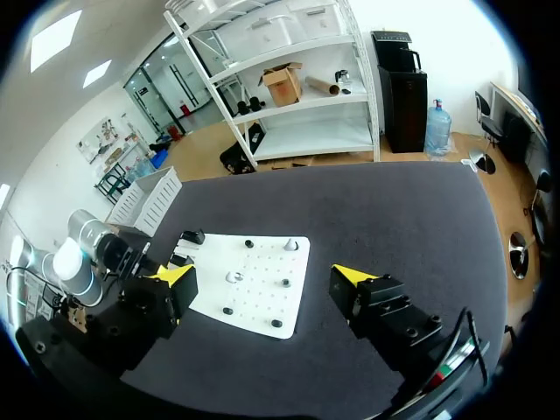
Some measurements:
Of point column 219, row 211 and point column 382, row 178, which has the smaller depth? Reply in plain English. Point column 382, row 178 is in front.
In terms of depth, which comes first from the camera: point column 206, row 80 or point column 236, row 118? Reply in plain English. Point column 206, row 80 is nearer.
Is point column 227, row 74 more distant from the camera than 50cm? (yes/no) Yes.
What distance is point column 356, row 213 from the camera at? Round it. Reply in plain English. It's about 29cm away.
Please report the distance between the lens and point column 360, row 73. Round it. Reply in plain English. About 109cm.
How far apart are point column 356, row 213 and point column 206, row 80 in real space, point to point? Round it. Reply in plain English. It's about 145cm.
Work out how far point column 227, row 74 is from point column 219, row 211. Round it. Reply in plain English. 119cm
